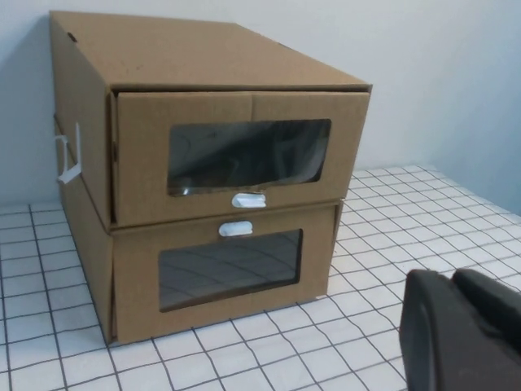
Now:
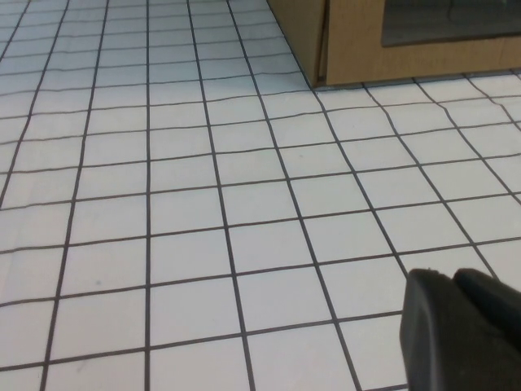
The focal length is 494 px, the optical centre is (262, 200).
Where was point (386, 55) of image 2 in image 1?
[165, 317]
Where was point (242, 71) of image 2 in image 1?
[46, 329]
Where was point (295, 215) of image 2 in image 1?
out of view
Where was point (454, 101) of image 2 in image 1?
[219, 348]
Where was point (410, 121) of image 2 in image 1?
[185, 376]
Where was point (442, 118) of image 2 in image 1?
[208, 369]
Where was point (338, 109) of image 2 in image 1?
[128, 369]
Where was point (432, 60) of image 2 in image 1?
[202, 315]
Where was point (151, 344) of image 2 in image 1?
out of view
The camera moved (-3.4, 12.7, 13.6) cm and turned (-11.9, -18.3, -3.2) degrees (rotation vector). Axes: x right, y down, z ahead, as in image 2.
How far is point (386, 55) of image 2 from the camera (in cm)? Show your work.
Same point in image 1: (165, 317)
Lens distortion: small
With the camera's turn undone = (165, 317) rotated by (11.9, 18.3, 3.2) degrees = (322, 210)
Shift in y = 210 − 55 = 155 px
Pixels from centre = 210 − 200 = 10 px
Depth = (focal length × move down − pixels from centre × move ahead) / shift = (494 × 12.7 − 10 × 13.6) / 155 = (6273.8 − 136) / 155 = 6137.8 / 155 = 39.6 cm
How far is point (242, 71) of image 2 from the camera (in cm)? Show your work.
Same point in image 1: (46, 329)
Lens distortion: small
With the camera's turn undone = (46, 329) rotated by (11.9, 18.3, 3.2) degrees = (216, 210)
Shift in y = 210 − 71 = 139 px
Pixels from centre = 210 − 200 = 10 px
Depth = (focal length × move down − pixels from centre × move ahead) / shift = (494 × 12.7 − 10 × 13.6) / 139 = (6273.8 − 136) / 139 = 6137.8 / 139 = 44.2 cm
